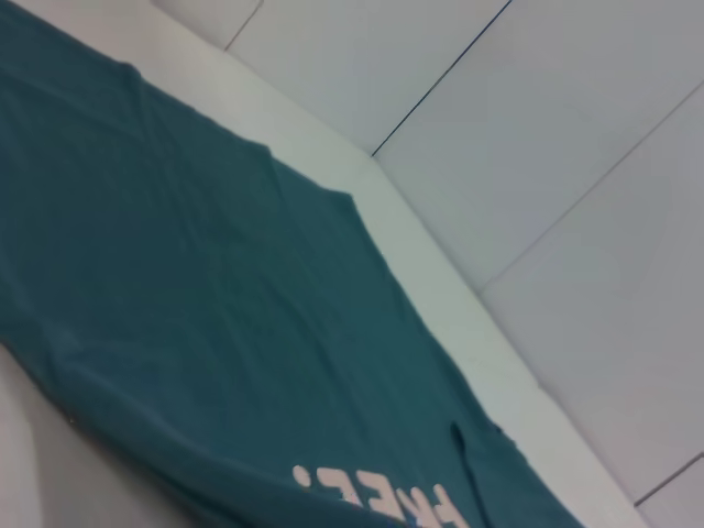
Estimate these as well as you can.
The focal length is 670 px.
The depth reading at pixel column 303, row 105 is 118.9 cm.
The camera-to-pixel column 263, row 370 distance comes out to 43.7 cm.
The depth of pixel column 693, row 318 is 89.4 cm.
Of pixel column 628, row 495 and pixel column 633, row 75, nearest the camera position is pixel column 628, row 495.
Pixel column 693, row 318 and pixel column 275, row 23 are 74.7 cm apart.
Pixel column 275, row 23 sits 106.5 cm from the camera.
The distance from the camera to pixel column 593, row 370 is 95.4 cm.
